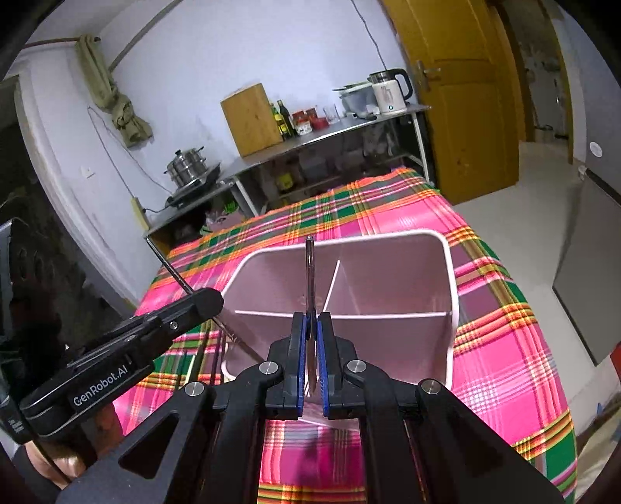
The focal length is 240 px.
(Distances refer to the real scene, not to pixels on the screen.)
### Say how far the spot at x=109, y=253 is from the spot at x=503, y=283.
61.9 inches

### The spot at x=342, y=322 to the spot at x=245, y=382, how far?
2.9 inches

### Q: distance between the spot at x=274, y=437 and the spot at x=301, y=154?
58.3 inches

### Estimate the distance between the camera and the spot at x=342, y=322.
5.2 inches

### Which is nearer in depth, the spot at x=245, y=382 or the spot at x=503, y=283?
the spot at x=245, y=382

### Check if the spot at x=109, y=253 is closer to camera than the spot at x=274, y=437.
no

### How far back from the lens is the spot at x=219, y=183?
48.0 inches

